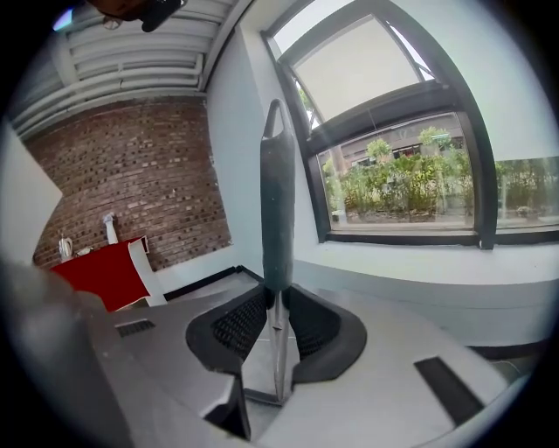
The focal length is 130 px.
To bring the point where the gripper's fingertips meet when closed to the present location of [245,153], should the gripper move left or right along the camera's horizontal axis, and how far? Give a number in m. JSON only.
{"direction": "left", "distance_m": 0.231}

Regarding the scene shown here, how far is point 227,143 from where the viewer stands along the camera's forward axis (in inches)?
41.73

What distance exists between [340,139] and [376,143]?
204 mm

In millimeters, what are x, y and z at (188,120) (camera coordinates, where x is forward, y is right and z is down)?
(1232, -1167, -1296)

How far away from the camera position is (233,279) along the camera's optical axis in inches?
54.54

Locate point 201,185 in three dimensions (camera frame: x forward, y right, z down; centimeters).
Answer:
(138.3, -91.6, -43.0)

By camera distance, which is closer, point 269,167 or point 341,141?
point 269,167

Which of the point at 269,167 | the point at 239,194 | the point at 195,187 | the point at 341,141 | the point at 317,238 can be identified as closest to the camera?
the point at 269,167

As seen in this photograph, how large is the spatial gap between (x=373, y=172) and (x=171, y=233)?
1.80m

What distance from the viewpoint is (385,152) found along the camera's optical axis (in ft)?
1.73

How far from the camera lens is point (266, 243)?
9.4cm

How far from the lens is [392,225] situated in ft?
1.95

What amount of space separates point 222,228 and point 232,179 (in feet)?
2.22

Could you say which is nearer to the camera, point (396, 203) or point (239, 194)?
point (396, 203)

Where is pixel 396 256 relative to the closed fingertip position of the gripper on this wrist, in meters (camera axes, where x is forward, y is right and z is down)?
(0.343, 0.514, 0.098)

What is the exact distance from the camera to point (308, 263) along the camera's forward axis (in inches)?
25.73

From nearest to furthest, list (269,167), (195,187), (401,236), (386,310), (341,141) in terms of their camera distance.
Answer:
1. (269,167)
2. (386,310)
3. (401,236)
4. (341,141)
5. (195,187)

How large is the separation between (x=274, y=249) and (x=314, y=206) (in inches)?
30.96

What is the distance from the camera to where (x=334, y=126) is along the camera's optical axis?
0.61 metres

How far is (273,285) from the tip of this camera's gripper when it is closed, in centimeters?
0.9

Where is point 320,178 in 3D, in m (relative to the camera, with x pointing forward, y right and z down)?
(0.850, 0.281, -0.291)

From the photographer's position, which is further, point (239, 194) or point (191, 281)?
point (191, 281)

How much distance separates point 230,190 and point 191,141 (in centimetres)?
89.3

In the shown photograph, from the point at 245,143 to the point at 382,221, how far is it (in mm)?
1000

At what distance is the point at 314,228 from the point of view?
0.85m

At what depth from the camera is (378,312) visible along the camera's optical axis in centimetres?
39.7

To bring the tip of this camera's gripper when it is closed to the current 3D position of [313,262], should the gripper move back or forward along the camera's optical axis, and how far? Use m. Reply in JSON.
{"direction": "forward", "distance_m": 0.525}
